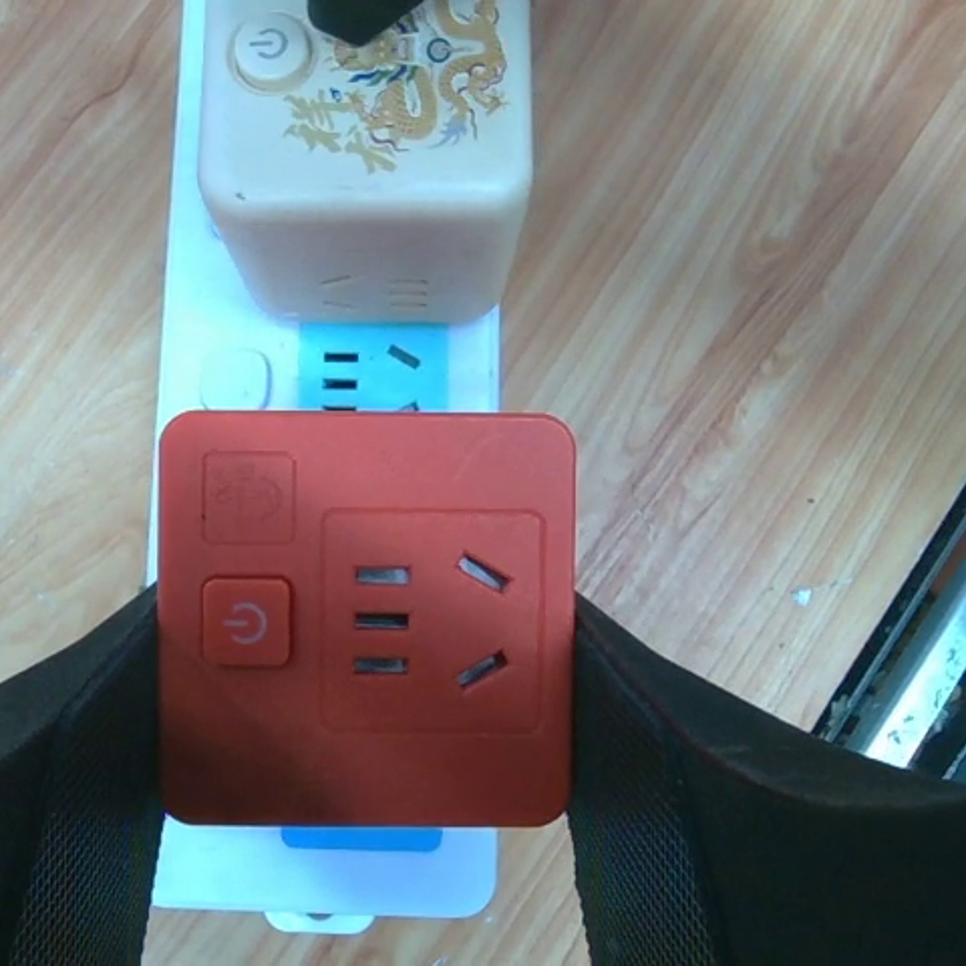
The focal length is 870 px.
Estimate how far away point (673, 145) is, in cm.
23.4
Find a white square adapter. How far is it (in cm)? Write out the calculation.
Position in the image: (365, 162)
Endpoints: (200, 162), (532, 162)
Size in pixels = 532 - 200 = 332 px
Real size ~ 5.5 cm
Depth = focal length * real size / size in pixels = 870 * 5.5 / 332 = 14.4 cm
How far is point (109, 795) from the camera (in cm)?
10.2
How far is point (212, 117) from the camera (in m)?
0.144
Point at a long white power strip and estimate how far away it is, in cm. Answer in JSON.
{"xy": [341, 874], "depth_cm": 17.8}
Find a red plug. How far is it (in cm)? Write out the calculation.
Position in the image: (371, 528)
Endpoints: (159, 619), (572, 619)
Size in pixels = 572 - 159 = 413 px
Real size ~ 5.8 cm
Depth = focal length * real size / size in pixels = 870 * 5.8 / 413 = 12.2 cm
